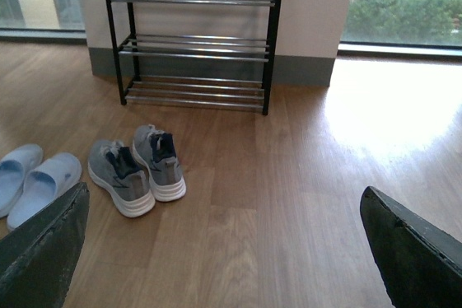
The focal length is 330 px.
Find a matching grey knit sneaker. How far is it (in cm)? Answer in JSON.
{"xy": [153, 147], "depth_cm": 72.8}
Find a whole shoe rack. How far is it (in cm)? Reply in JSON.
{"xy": [225, 92], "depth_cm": 116.2}
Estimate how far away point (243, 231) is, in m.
0.687
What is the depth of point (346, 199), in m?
0.759
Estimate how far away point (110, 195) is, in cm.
77.0
